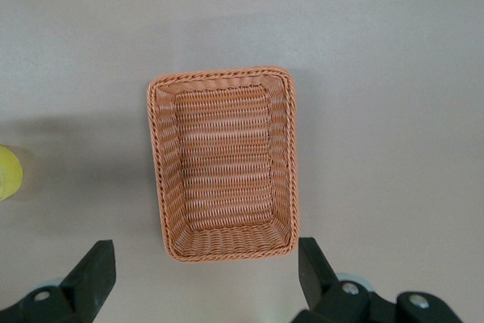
### Give the two-axis move, ignoring depth, that centers the gripper on the basket at column 223, row 125.
Right: 6 mm; up: 20 mm.

### Along the direction of approach, how far does the basket at column 223, row 125 lie ahead of the tips?
427 mm.

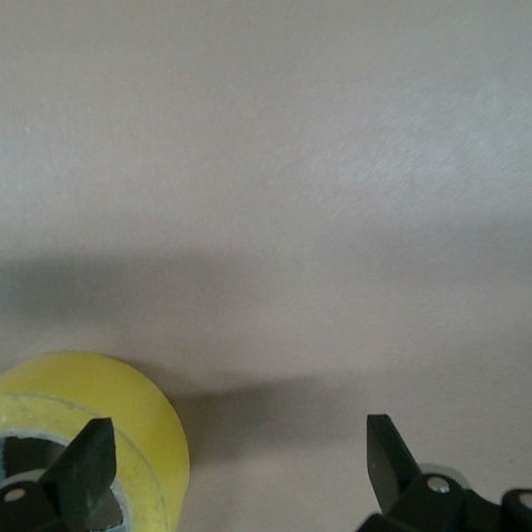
### Give the two-axis move, ignoring depth, that centers the gripper on the tape at column 43, row 399.
Left: 74 mm; up: 11 mm.

